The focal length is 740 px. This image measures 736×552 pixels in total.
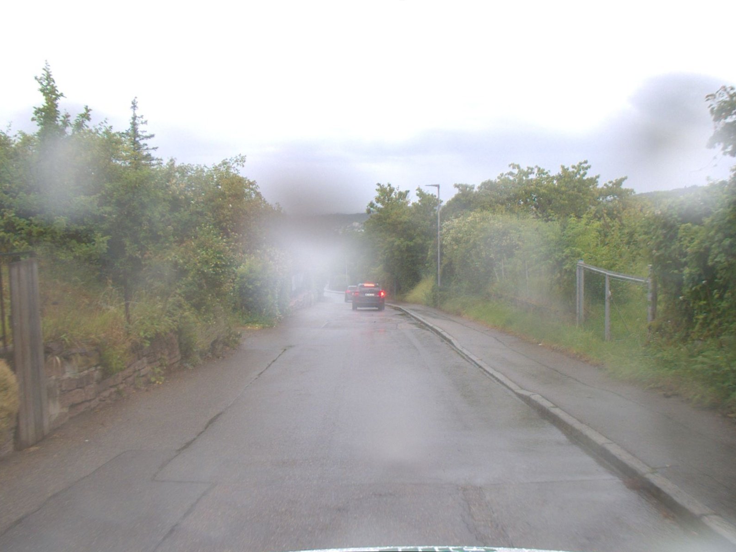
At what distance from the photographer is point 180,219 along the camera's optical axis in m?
15.0

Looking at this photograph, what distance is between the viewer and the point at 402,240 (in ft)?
181

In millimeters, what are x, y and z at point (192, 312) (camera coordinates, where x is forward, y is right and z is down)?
(12877, -3004, 592)

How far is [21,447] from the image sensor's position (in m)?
6.94

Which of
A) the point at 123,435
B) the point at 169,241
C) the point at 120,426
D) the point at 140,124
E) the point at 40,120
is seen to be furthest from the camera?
the point at 140,124

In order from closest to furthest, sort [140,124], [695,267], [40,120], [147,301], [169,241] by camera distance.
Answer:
1. [695,267]
2. [147,301]
3. [40,120]
4. [169,241]
5. [140,124]

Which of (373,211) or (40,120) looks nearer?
(40,120)

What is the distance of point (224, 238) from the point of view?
14.8m

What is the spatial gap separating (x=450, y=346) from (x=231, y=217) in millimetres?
6156

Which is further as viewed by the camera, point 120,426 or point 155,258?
point 155,258

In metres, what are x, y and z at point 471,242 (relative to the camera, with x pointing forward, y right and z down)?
(29.92, 4.20, -1.30)

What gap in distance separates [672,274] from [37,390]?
26.9 ft

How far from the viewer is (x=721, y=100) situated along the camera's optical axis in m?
7.36

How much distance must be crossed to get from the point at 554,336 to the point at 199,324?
7.61 m

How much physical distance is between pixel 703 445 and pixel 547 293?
13.8 metres

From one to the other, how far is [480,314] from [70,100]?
49.6 feet

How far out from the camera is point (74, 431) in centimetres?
763

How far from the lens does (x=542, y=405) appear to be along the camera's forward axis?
348 inches

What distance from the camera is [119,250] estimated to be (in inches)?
608

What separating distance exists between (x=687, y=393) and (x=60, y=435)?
6922 mm

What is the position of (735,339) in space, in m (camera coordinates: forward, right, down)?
(8.57, 4.32, 0.71)

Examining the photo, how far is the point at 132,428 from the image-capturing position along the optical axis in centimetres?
793
